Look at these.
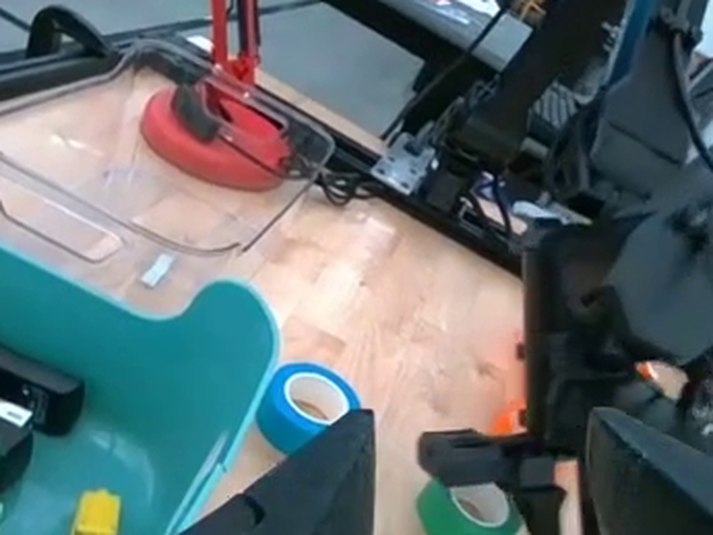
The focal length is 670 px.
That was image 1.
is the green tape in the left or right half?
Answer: Right.
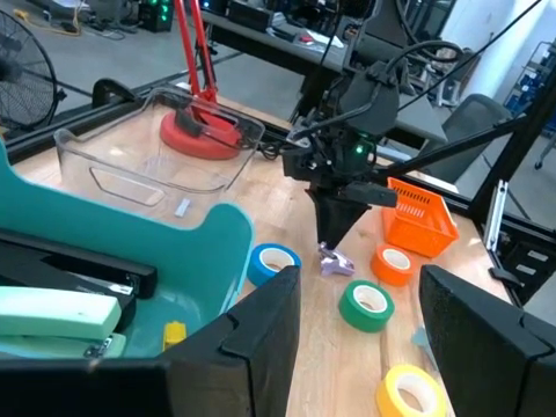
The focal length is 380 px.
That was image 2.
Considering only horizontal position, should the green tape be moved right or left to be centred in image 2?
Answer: Left.
